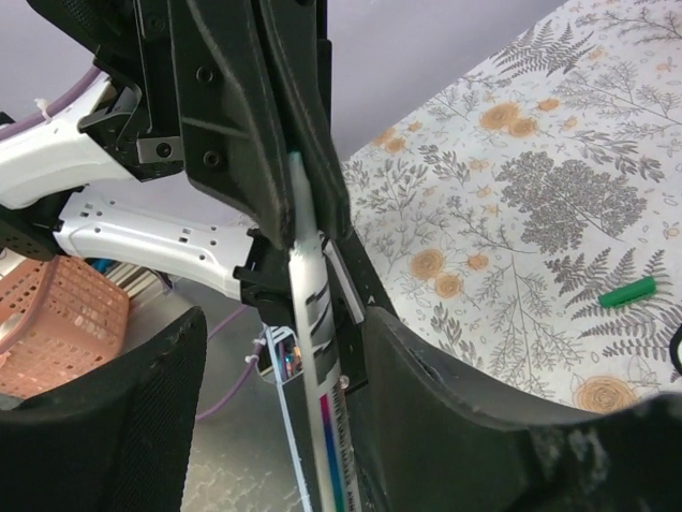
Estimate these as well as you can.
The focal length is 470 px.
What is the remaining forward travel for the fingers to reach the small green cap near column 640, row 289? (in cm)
Close to 13.7 centimetres.

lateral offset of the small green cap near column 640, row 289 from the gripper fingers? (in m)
That's 0.284 metres to the right.

